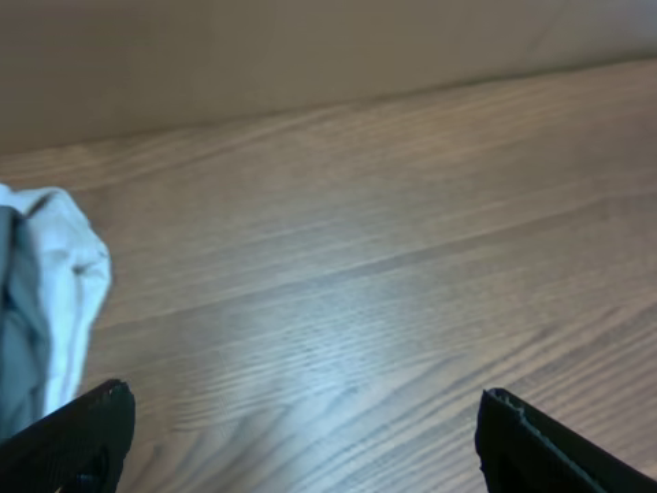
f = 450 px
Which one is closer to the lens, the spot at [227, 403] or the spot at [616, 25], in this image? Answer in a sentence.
Depth-wise, of the spot at [227, 403] and the spot at [616, 25], the nearer is the spot at [227, 403].
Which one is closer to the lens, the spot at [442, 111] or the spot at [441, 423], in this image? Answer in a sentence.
Depth-wise, of the spot at [442, 111] and the spot at [441, 423], the nearer is the spot at [441, 423].
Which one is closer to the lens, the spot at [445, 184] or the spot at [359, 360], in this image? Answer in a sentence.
Depth-wise, of the spot at [445, 184] and the spot at [359, 360], the nearer is the spot at [359, 360].
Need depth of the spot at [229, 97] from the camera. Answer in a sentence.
Seen from the camera, the spot at [229, 97] lies at a depth of 37.6 centimeters.
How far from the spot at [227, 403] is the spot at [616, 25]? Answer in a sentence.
As the crow flies, the spot at [616, 25] to the spot at [227, 403] is 52.0 centimeters.
